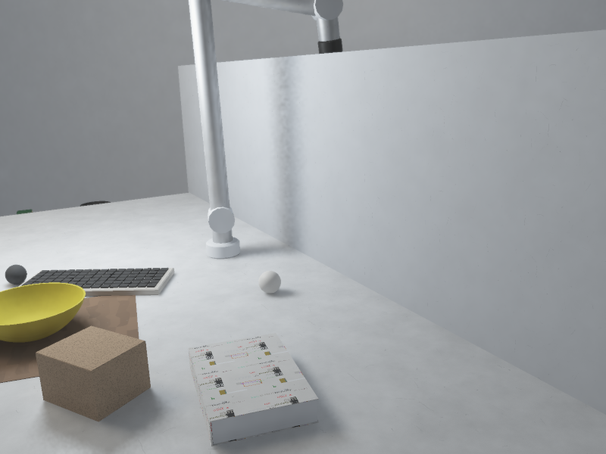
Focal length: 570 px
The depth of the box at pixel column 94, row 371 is 0.708 m.
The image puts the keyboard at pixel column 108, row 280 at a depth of 1.182 m.
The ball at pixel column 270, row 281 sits 1.107 m from the camera.
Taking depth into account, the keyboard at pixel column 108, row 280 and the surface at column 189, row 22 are 2.614 m apart.
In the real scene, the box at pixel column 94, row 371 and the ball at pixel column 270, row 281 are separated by 0.451 m, point to point.
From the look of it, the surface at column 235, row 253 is 1.361 m from the camera.
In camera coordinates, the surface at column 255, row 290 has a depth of 1.150 m.
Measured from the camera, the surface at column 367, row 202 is 1.099 m away.
